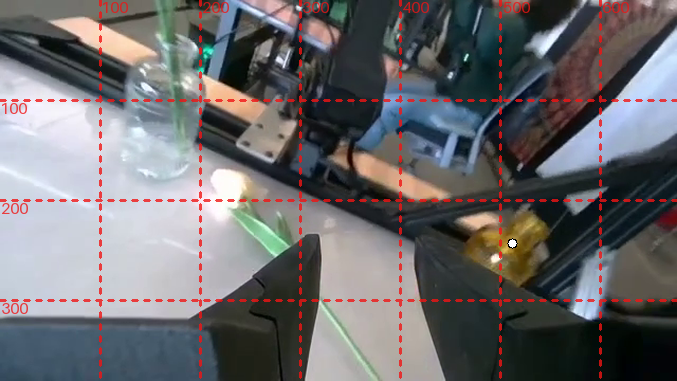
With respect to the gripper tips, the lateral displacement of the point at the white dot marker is 154 millimeters to the right.
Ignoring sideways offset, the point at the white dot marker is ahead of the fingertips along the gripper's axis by 195 millimeters.
